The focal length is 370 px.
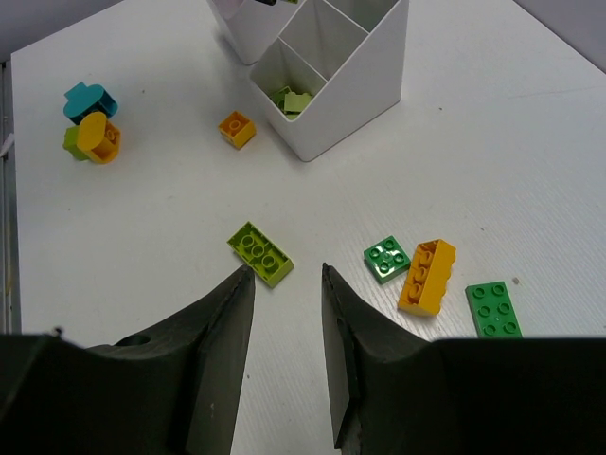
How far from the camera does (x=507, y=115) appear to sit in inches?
15.75

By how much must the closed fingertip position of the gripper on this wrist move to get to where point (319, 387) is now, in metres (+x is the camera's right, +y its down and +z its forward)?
(0.021, 0.118, 0.174)

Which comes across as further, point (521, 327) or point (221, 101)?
point (221, 101)

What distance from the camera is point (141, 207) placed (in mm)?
447

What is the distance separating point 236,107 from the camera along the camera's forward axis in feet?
1.589

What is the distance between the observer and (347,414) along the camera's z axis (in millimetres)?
68

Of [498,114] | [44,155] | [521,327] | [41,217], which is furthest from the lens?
[44,155]

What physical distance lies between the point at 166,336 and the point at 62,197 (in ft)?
1.631

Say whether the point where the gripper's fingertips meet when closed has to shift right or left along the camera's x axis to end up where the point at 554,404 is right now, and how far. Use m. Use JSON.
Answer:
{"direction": "right", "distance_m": 0.027}

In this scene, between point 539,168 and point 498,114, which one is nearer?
point 539,168

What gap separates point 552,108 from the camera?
39.3 cm

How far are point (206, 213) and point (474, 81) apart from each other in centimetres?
34.6

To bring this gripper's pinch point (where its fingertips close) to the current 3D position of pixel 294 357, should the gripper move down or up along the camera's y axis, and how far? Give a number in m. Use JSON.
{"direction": "down", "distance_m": 0.097}

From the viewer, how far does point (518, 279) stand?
1.077ft

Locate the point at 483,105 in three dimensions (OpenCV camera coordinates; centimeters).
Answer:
(20.1, -14.2, 41.1)

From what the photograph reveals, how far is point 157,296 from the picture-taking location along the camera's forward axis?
1.286 feet

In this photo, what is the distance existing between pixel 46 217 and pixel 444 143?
0.494 metres

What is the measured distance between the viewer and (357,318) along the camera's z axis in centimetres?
9.2

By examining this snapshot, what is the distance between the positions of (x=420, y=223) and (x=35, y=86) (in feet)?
2.103

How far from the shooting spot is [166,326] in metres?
0.086

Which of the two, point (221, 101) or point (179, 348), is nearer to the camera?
point (179, 348)

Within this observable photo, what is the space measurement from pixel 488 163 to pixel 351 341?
36.6 centimetres

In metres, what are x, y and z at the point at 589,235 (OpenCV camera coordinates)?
(0.259, 0.002, 0.331)

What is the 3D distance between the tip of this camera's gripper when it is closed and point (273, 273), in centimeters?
21.5

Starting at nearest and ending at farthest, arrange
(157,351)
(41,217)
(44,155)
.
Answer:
(157,351), (41,217), (44,155)

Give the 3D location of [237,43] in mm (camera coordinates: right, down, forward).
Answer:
(-86, -247, 480)

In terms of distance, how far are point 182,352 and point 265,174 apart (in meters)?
0.376
